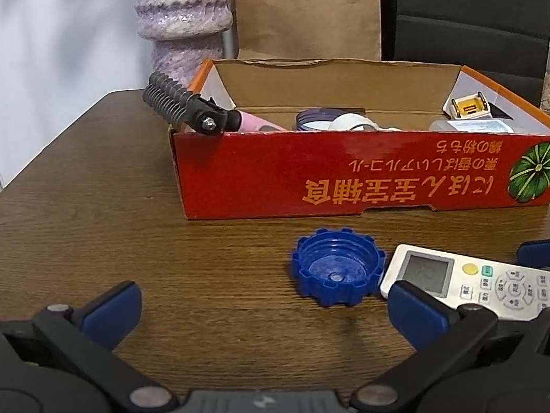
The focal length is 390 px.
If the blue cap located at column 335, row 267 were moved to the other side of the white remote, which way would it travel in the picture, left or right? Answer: right
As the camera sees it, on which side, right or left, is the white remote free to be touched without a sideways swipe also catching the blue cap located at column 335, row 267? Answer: right
